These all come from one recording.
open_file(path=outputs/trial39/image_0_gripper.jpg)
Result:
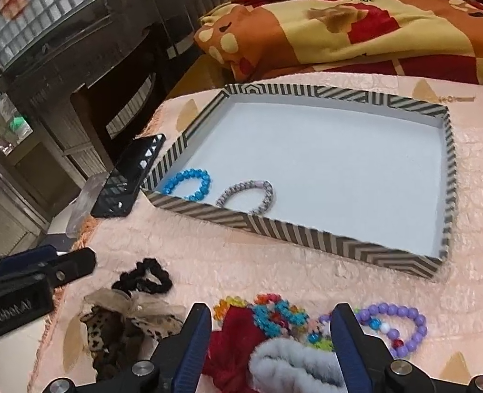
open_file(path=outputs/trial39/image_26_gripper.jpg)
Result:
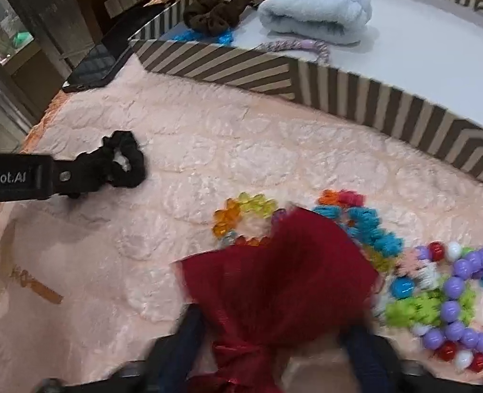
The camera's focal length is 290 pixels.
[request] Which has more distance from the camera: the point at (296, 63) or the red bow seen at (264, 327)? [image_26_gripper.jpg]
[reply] The point at (296, 63).
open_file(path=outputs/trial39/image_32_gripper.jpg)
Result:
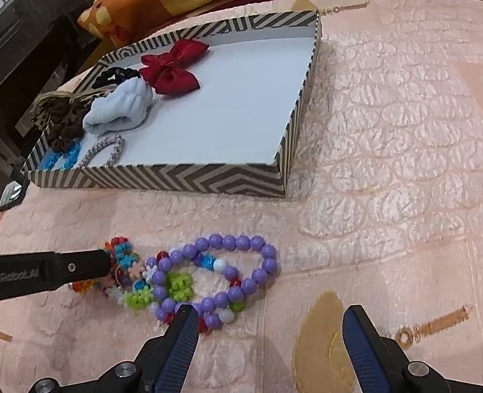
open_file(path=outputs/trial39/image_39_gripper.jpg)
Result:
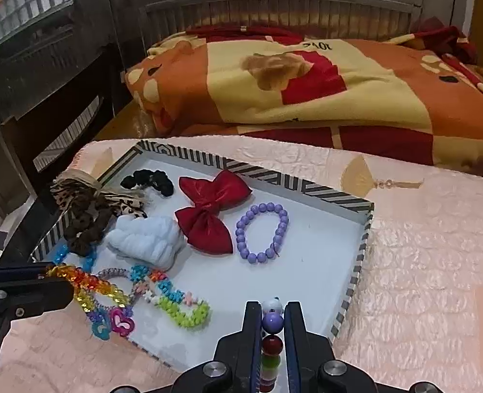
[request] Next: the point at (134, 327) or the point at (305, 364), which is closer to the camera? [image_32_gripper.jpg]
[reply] The point at (305, 364).
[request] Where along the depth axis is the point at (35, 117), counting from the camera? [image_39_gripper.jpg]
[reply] ~43.9 centimeters.
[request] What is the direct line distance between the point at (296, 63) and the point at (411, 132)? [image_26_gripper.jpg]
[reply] ~7.0 centimeters.
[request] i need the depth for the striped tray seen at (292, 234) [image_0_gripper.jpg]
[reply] ~25.6 centimeters.
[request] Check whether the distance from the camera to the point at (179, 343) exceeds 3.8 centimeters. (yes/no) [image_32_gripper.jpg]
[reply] Yes.
